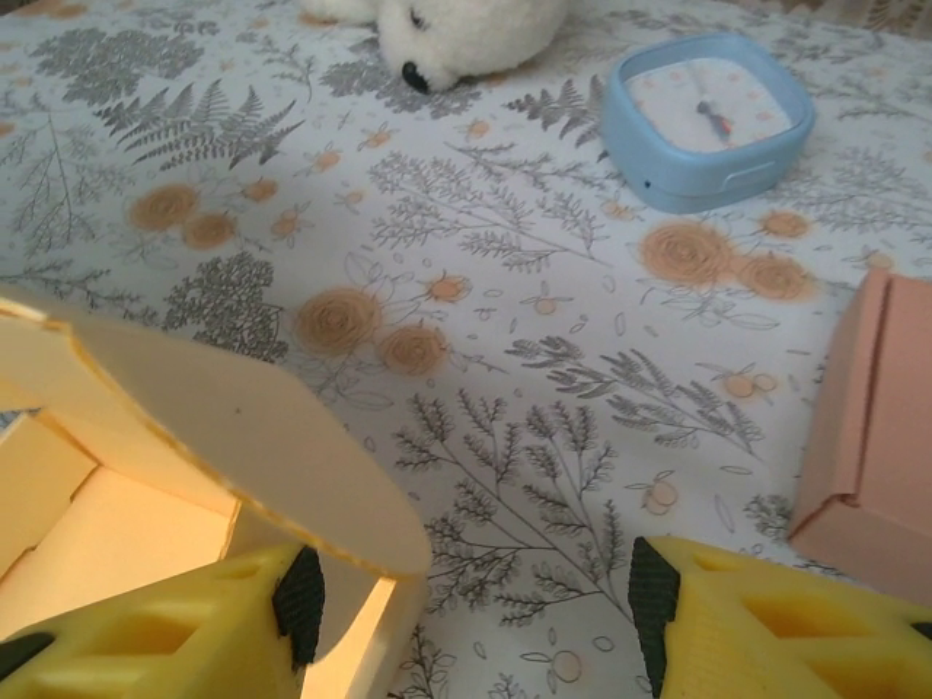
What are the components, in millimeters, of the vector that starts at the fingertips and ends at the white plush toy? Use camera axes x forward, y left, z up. (250, 20, 222)
